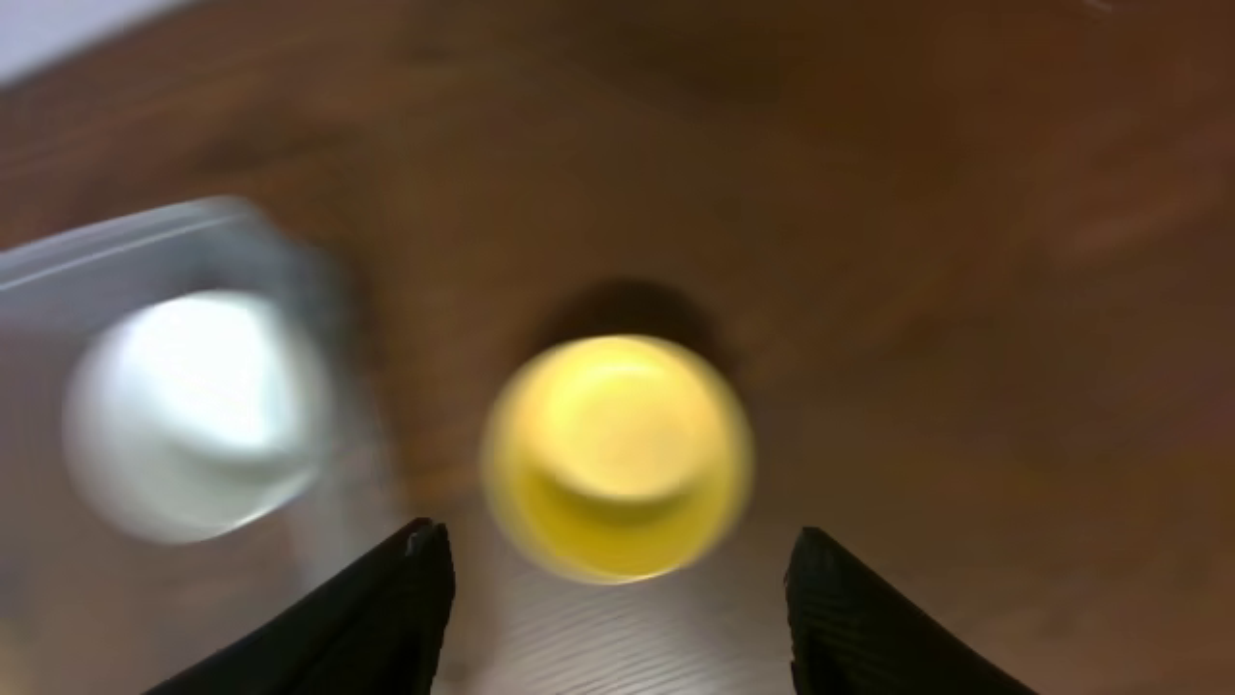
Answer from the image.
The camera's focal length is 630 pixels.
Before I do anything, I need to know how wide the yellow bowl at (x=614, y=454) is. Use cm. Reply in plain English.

It measures about 15.1 centimetres.

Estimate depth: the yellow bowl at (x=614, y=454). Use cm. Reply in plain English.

Somewhere near 35.3 centimetres.

